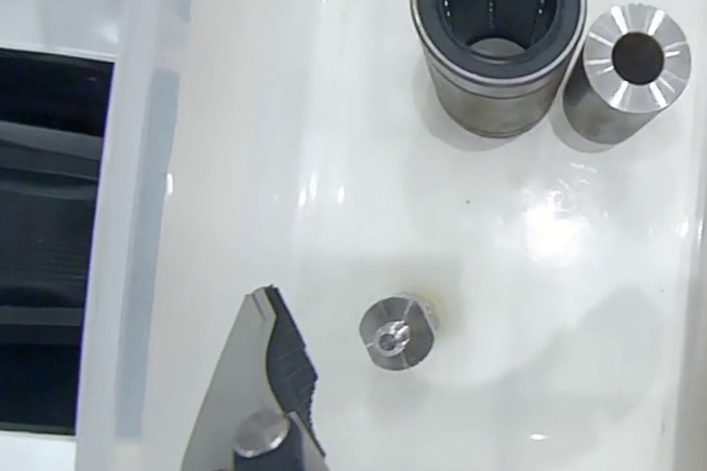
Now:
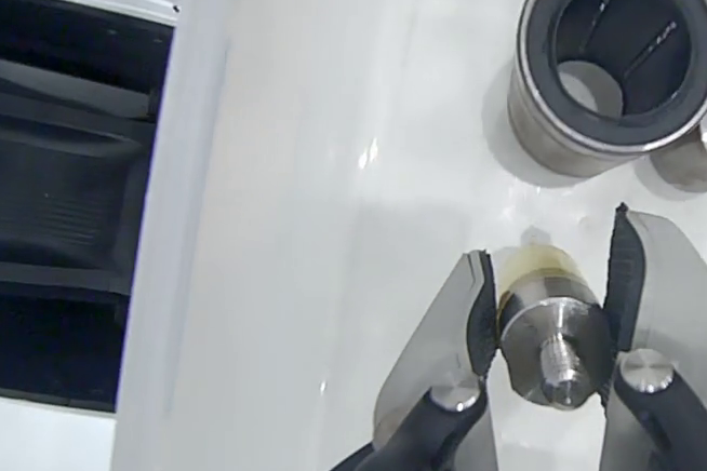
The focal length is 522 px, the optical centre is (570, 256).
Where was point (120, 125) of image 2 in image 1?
hidden
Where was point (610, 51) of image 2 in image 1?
[514, 24]
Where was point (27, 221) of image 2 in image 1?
[23, 266]
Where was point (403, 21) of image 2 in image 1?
[337, 19]
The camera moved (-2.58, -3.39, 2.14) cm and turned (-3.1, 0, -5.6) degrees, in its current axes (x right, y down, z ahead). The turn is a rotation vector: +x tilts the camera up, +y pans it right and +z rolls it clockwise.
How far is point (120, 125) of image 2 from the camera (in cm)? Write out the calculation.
Same point in image 1: hidden, so can't triangulate
Depth by eye: about 44.2 cm
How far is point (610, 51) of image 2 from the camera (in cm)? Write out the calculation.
Same point in image 1: (514, 24)
Lens distortion: small
With the camera's turn undone = (514, 24) rotated by (3.1, 0, 5.6) degrees = (537, -15)
Disparity in x = 537 - 610 = -73 px
Pixels from centre = 537 - 570 = -33 px
Depth = (focal length * move right - pixels from centre * move ahead) / disparity = (522 * (-2.58) - (-33) * 2.14) / (-73) = (-1346.76 - (-70.62)) / (-73) = -1276.14 / (-73) = 17.5 cm
